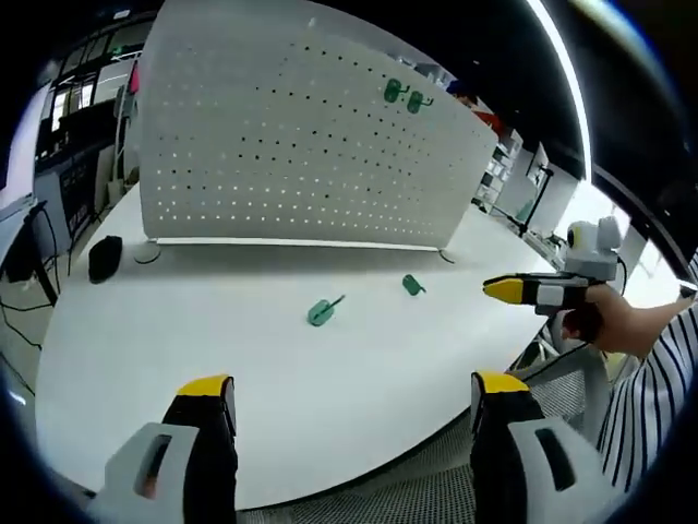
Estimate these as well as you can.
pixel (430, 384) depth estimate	26.2 cm
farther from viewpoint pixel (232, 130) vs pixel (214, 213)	pixel (214, 213)
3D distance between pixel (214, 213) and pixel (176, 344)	21.4 cm
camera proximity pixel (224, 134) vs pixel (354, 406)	pixel (354, 406)
